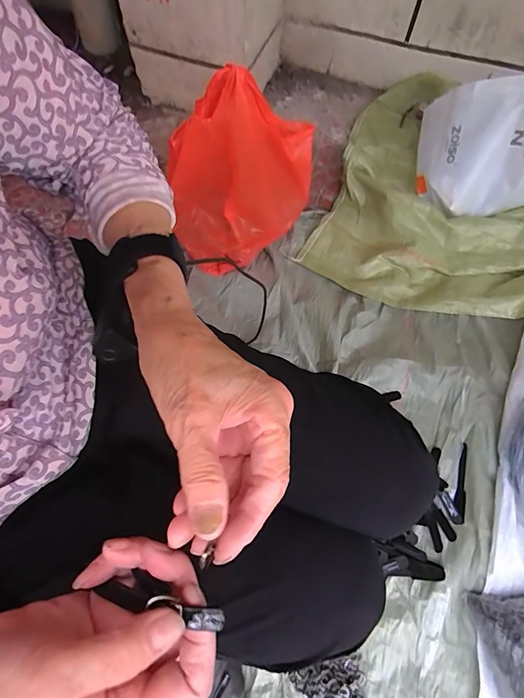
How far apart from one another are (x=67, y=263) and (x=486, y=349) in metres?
0.769

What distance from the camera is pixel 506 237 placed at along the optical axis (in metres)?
0.833

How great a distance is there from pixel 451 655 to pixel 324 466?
0.552m

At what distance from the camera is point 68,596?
228 mm

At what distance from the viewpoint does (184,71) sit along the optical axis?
0.880 m

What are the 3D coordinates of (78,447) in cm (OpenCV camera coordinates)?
(-14.6, 7.8, 30.9)

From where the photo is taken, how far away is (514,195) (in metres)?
0.828

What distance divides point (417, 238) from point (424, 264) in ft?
0.190

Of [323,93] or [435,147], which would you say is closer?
[435,147]

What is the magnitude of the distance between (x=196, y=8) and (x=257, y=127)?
1.287 feet

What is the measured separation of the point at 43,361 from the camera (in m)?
0.302

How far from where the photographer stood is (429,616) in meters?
0.613

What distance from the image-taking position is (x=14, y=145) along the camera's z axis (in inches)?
10.23

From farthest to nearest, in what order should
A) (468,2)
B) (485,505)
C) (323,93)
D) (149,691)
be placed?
1. (323,93)
2. (468,2)
3. (485,505)
4. (149,691)

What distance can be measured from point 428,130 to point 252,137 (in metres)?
0.508

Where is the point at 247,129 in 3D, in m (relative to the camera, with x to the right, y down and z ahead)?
(-0.022, -0.337, 0.596)

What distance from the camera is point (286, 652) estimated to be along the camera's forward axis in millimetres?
282

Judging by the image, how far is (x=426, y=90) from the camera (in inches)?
37.42

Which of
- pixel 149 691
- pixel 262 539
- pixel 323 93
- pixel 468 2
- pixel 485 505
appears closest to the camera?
pixel 149 691

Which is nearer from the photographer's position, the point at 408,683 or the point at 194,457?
the point at 194,457

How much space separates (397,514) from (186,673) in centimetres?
17.2

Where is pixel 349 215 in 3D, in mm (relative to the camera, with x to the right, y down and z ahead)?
(199, -305, 890)

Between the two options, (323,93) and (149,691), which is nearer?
(149,691)
